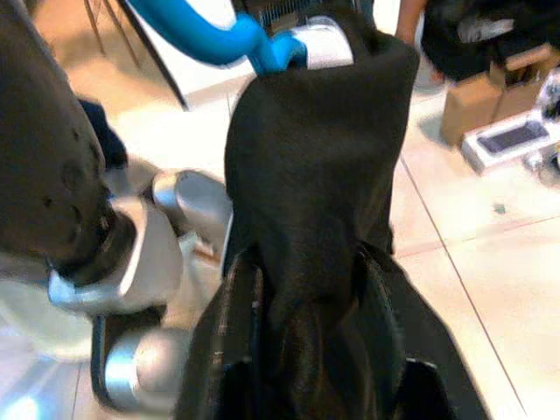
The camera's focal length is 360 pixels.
Q: Camera-to-spot at (244, 259) range?
(A) 20 mm (B) 85 mm (C) 176 mm (D) 41 mm
A: B
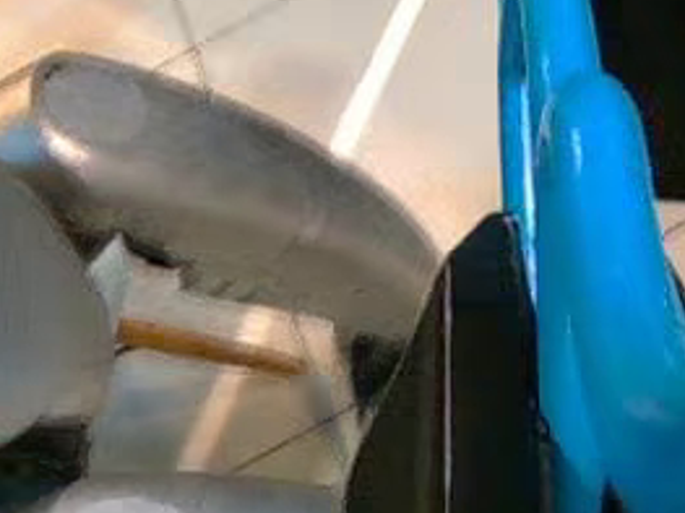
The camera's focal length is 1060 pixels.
Q: Camera-to-spot at (300, 428) range?
(A) 572 mm (B) 1098 mm
A: B
